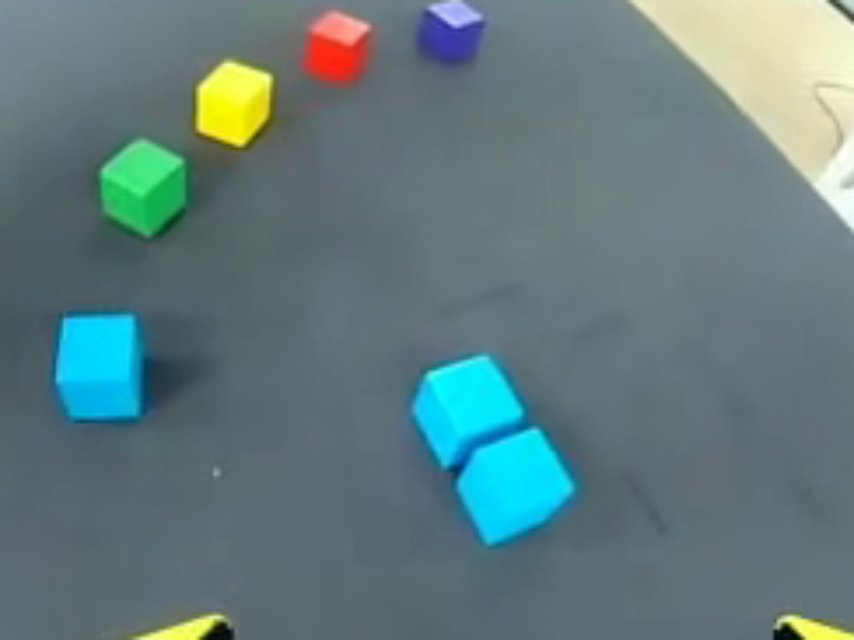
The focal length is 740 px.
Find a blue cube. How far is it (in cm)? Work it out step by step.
Position in the image: (519, 484)
Endpoints: (466, 508), (561, 464)
Apparent size = sqrt((561 - 466)**2 + (508 - 464)**2) = 105 px
Real size ~ 4.0 cm
Distance from the camera = focal length * real size / apparent size = 740 * 4.0 / 105 = 28.2 cm
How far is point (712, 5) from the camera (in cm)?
240.8
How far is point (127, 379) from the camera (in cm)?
24.1
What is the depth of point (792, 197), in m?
0.49
